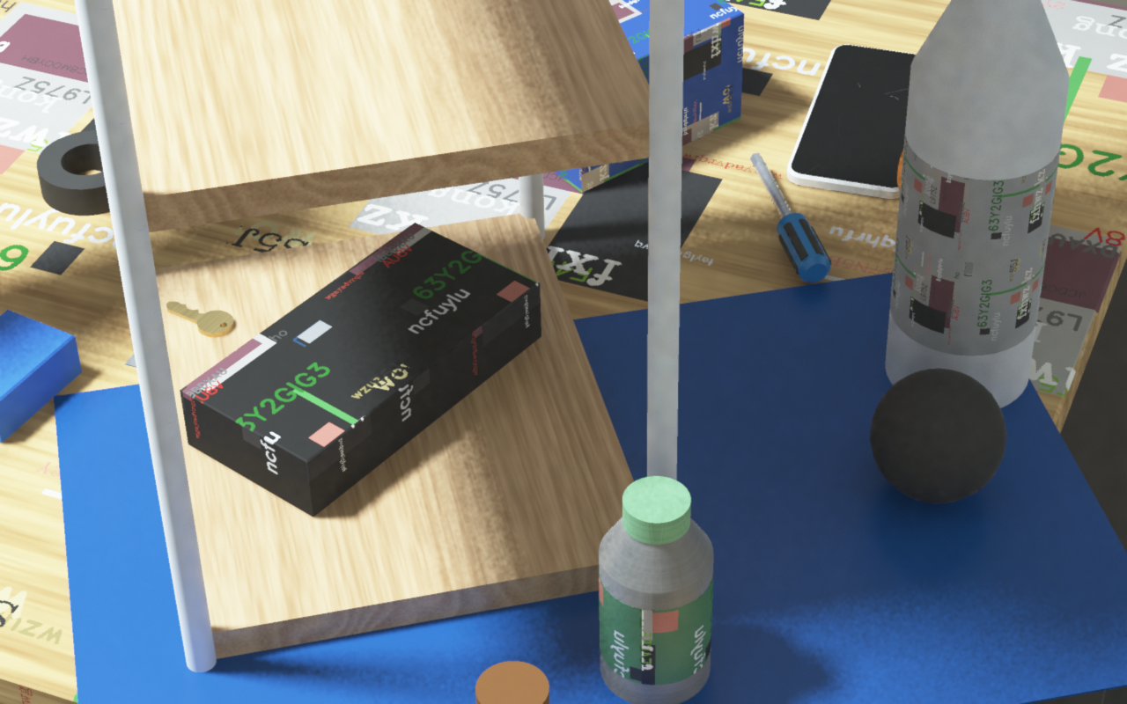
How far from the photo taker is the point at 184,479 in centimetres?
107.0

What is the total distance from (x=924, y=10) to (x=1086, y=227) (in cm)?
24.4

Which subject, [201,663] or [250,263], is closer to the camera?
[201,663]

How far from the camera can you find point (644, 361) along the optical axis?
1311 mm

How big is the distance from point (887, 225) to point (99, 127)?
582mm

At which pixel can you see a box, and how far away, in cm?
[361, 367], 122.6 cm

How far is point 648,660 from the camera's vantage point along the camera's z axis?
3.616 ft

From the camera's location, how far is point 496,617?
3.830ft

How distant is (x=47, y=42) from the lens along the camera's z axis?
1568 mm

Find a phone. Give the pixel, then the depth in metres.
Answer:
[856, 124], 1.467 metres

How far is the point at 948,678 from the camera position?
1133 millimetres

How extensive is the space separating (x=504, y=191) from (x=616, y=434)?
0.23 m

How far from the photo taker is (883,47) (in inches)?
60.89

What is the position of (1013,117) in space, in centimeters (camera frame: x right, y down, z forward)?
(21.2, -11.1, 115.5)

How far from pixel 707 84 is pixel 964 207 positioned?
0.30 m

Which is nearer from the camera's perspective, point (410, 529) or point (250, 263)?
point (410, 529)

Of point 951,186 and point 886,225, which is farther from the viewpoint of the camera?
point 886,225

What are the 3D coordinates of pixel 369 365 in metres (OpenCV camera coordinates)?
(-0.097, 0.007, 1.227)

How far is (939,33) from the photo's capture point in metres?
1.17
